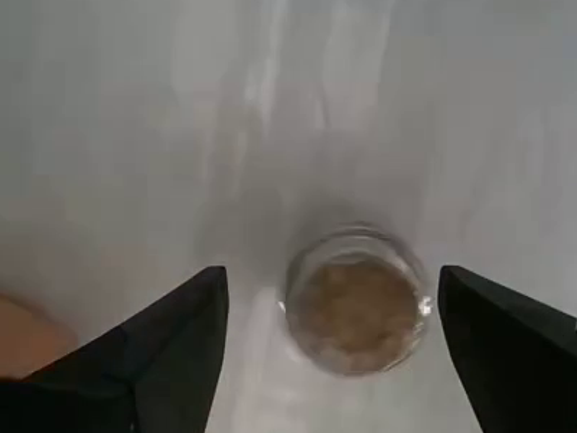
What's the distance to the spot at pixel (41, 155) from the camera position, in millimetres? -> Maybe 178 mm.
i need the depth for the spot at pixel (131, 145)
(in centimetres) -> Close to 17.5 cm.
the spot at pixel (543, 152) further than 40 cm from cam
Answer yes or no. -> no
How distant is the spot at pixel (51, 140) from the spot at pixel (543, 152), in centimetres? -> Estimated: 18.2 cm.
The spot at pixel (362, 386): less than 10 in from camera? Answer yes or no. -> yes
